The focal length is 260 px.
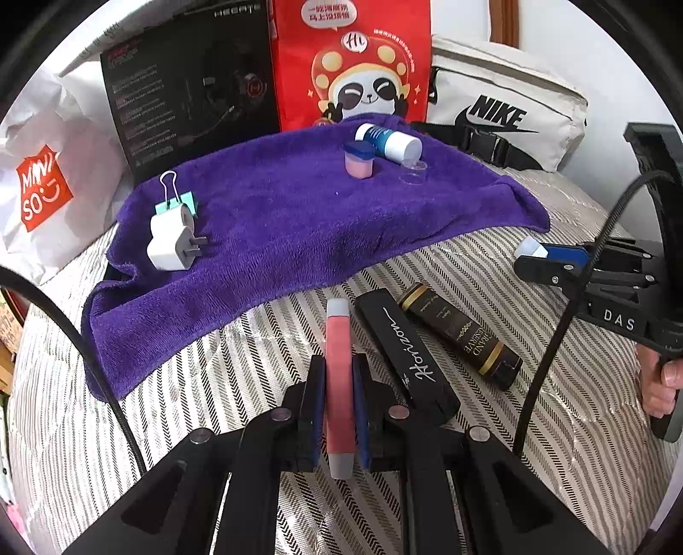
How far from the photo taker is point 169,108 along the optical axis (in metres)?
0.20

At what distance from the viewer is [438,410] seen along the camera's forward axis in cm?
10.2

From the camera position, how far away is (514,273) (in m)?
0.16

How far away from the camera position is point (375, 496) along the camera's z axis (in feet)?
0.29

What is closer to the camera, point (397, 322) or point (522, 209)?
point (397, 322)

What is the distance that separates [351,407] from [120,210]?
30.3cm

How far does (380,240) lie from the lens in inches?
6.06

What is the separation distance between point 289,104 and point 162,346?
0.30 m

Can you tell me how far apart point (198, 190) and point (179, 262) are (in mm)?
131

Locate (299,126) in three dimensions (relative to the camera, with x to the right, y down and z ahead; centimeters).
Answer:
(-4.7, -21.8, 28.5)

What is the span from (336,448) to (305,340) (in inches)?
2.40

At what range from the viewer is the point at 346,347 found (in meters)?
0.12

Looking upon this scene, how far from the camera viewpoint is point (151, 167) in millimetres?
244

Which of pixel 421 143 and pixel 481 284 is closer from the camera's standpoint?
pixel 481 284

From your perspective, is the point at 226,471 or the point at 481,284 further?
the point at 481,284

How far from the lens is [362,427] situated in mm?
76

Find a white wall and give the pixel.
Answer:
(598, 56)

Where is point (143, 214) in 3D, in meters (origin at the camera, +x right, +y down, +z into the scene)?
(-0.189, -0.080, 0.196)
